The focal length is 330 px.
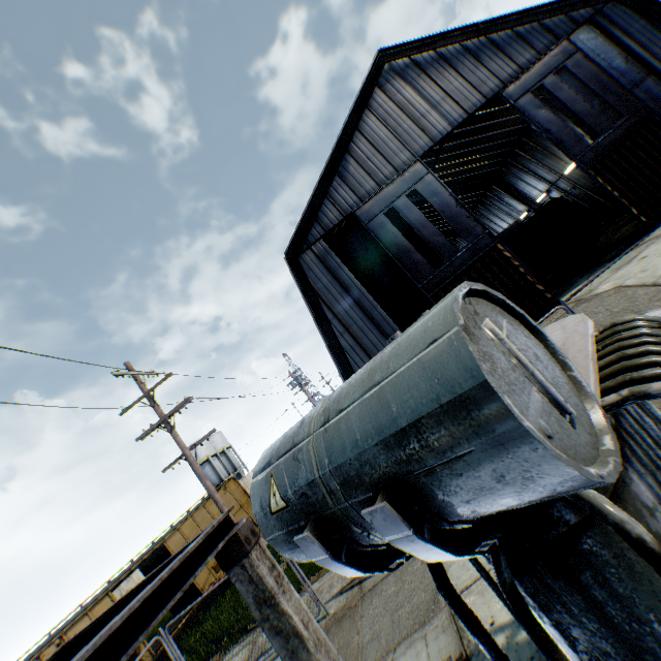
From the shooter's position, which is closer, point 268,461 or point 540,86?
point 268,461

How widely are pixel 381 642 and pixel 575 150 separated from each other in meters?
21.9

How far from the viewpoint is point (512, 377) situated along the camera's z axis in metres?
1.13

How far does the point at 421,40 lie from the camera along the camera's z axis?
61.2 ft

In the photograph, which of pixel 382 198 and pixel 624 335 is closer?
pixel 624 335

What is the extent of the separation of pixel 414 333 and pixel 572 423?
629 mm

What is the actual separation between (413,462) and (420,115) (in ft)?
71.3

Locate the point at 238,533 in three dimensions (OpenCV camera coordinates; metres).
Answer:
(-0.91, 1.99, 3.24)

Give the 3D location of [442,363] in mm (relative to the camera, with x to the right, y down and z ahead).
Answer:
(364, 106, 1072)

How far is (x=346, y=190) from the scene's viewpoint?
18.2 metres

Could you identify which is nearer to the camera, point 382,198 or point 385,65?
point 382,198

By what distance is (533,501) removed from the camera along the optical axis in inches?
44.2

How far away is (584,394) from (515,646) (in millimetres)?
4918

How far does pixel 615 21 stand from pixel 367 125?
46.9 ft

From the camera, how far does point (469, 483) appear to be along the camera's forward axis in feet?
3.55

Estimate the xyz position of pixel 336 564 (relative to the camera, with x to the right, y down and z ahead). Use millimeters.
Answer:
(26, 1076, 1520)

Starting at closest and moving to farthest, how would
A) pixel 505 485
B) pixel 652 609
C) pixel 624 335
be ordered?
pixel 505 485 → pixel 652 609 → pixel 624 335

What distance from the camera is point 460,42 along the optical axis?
18.6 meters

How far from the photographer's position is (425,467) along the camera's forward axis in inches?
44.9

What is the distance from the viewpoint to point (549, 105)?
82.8 feet

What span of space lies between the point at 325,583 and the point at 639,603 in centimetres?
988

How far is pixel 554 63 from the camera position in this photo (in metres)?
17.7

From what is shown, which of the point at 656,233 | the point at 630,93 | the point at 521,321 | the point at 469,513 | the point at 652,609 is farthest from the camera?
the point at 630,93
